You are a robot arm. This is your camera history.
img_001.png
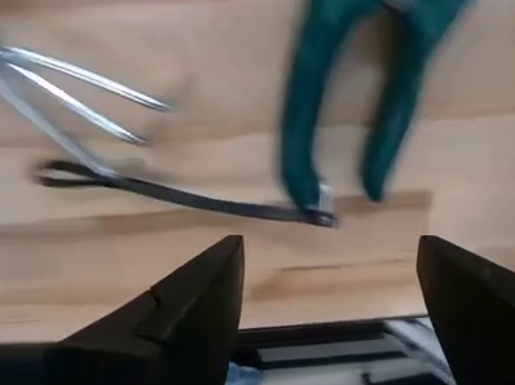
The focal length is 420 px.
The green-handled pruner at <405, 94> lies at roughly 14.6 cm from the camera.
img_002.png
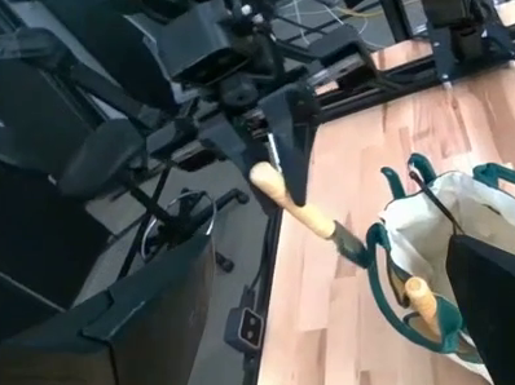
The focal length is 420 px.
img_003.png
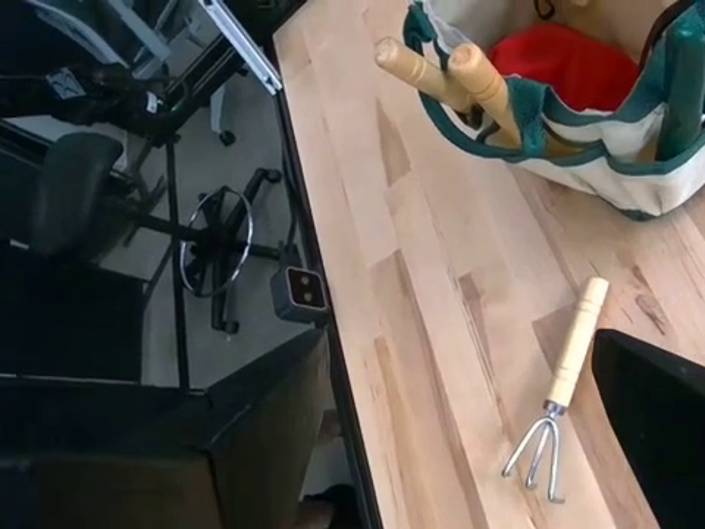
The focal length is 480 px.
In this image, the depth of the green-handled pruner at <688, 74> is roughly 19.4 cm.
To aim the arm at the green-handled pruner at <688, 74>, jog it 9.7 cm to the right and 6.1 cm up.
